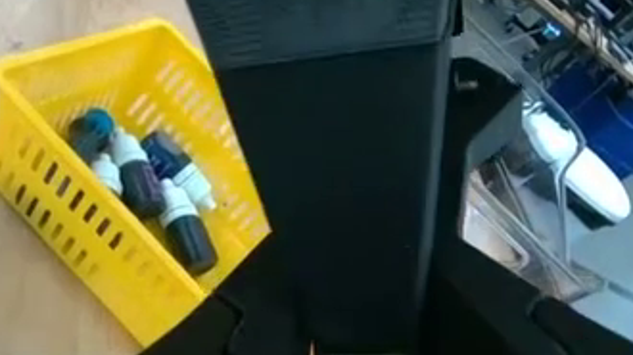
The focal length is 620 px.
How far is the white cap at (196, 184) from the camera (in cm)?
31.0
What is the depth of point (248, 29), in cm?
6.9
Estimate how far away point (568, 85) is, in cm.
294.3
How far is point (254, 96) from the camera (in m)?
0.071
